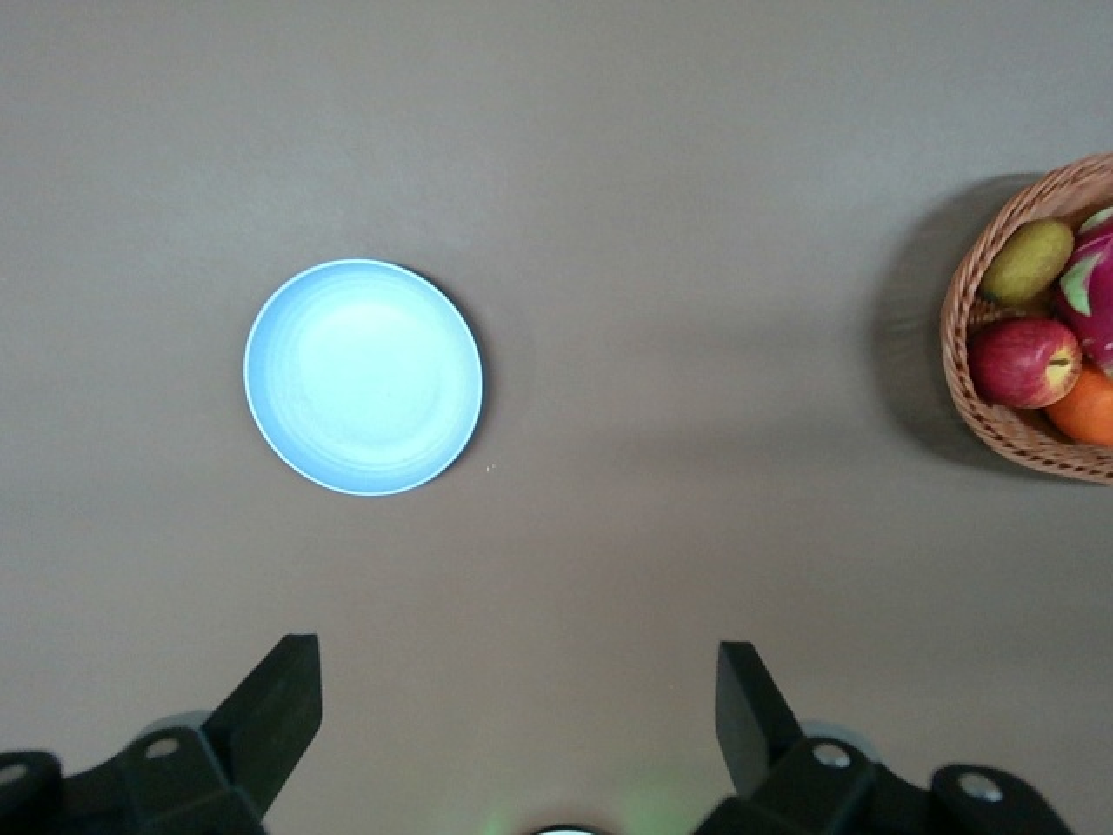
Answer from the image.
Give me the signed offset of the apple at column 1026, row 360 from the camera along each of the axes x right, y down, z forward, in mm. (347, -48, 499)
